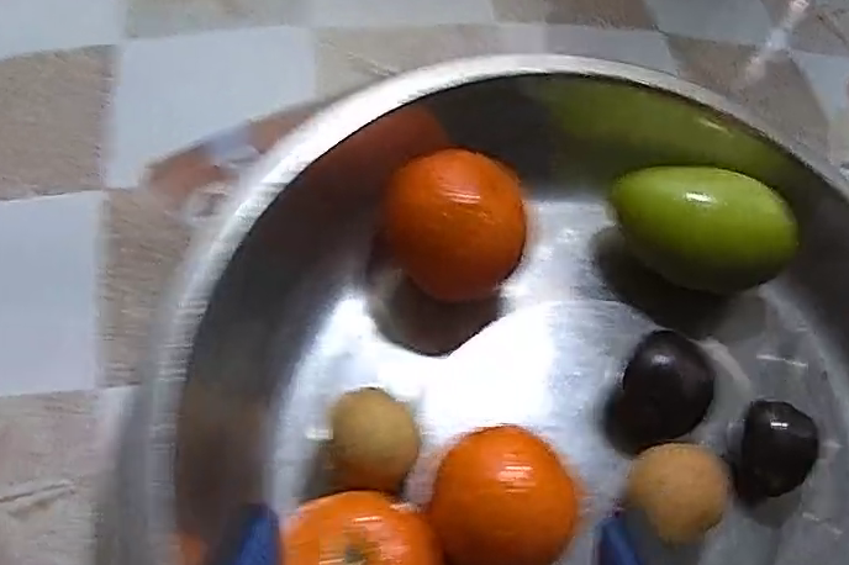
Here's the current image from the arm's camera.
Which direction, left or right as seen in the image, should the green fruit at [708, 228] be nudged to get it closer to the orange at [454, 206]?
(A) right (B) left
B
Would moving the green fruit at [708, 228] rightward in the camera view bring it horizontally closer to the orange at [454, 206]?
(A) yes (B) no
B
